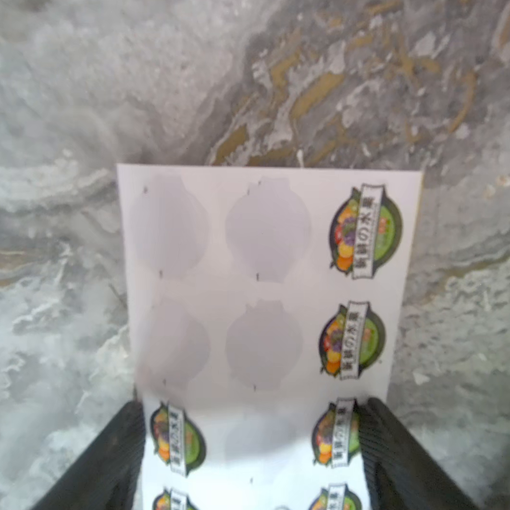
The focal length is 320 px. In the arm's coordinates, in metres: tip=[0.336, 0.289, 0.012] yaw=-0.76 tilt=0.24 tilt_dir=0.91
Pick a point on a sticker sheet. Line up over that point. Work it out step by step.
Sticker sheet: at (261, 276)
Where the gripper would land: (256, 419)
Offset right in the picture ≈ 0.000 m
Offset up in the picture ≈ 0.042 m
Picture right, in the arm's axes = (cos(yaw), sin(yaw)) = (cos(-0.76), sin(-0.76)) = (0.725, -0.689)
Picture up, in the arm's axes = (-sin(yaw), cos(yaw)) = (0.689, 0.725)
Move = offset right · picture right + offset up · picture up = 0.000 · (0.725, -0.689) + 0.042 · (0.689, 0.725) = (0.029, 0.030) m
New position = tip + move = (0.336, 0.289) + (0.029, 0.030) = (0.365, 0.319) m
Length of the move = √(0.029² + 0.030²) = 0.042 m
Lined up before moving (within 0.02 m)? 0.042 ≥ 0.02, so no
